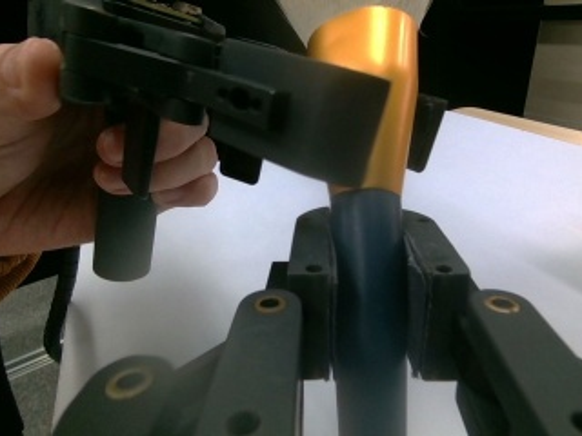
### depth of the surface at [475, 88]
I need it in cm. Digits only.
121.2

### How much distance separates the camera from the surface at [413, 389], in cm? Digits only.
18.9

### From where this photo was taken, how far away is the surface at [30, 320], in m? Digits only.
1.322

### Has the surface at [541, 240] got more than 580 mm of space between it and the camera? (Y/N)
N

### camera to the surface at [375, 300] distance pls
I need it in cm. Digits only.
7.6

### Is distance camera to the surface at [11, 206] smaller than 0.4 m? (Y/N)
Y

